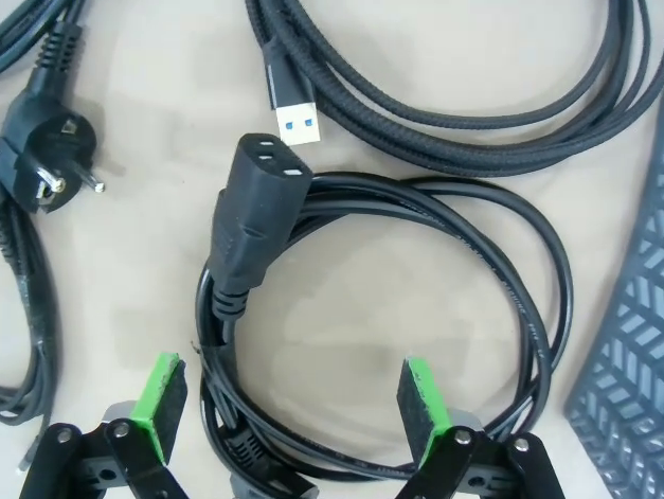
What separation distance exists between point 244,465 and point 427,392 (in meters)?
0.09

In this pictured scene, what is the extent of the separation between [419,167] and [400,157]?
0.037 ft

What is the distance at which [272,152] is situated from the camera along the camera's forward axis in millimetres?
95

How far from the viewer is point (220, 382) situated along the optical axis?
135mm

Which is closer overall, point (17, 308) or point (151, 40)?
point (151, 40)

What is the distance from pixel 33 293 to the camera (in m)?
0.12

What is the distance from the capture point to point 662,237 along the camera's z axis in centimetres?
12.8

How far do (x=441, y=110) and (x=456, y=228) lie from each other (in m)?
0.04

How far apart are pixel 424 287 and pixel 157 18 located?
0.472ft

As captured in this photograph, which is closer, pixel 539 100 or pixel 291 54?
pixel 291 54

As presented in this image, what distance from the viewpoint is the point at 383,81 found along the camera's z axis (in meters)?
0.12

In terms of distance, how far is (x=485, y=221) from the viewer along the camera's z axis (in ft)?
0.46

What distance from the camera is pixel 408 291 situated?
0.15 m

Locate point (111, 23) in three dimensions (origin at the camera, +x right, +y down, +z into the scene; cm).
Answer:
(-8.2, -8.4, 10.9)

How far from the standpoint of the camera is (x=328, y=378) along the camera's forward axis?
0.518 ft

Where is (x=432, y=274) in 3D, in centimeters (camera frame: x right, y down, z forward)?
(3.9, 1.0, 14.6)

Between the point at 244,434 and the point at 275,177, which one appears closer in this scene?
the point at 275,177

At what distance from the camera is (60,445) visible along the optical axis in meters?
0.07

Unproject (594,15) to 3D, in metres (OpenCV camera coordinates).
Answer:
(0.113, -0.102, 0.115)

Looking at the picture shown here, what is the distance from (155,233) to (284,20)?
8.8 cm

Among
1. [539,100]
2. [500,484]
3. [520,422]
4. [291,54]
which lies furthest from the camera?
[520,422]

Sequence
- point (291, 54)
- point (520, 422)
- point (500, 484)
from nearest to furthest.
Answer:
point (500, 484) < point (291, 54) < point (520, 422)

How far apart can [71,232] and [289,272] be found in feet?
0.30
